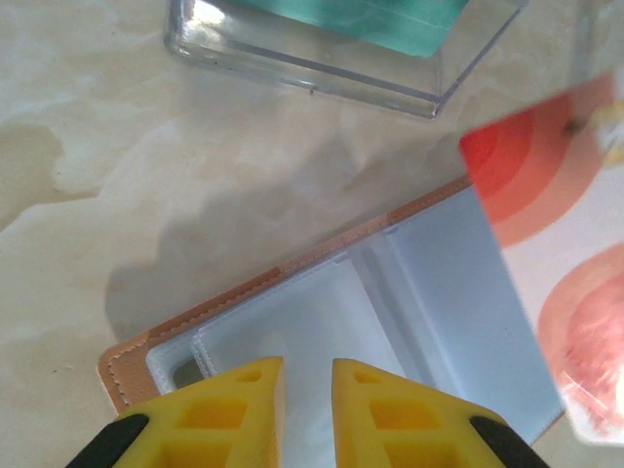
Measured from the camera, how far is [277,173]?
0.13 m

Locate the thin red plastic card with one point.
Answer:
[551,274]

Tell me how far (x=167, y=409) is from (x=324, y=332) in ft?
0.21

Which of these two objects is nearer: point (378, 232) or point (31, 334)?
point (31, 334)

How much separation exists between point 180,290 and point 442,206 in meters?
0.10

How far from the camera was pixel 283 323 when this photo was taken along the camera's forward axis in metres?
0.12

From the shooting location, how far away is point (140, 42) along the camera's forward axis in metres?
0.12

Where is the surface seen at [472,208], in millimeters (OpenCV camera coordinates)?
(67, -12, 154)

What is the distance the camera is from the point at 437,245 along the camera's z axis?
144mm

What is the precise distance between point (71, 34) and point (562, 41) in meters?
0.22

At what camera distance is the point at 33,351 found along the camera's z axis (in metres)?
0.10

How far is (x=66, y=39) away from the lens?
114 mm

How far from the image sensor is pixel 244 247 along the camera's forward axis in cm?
12.4

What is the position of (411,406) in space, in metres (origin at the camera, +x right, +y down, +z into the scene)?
(0.020, 0.031, 0.070)

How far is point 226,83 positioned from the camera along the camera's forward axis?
12.9 centimetres

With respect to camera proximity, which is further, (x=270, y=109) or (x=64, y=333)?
(x=270, y=109)

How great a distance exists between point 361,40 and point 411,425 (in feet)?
0.44

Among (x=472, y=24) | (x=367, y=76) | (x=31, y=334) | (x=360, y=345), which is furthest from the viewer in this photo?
(x=472, y=24)
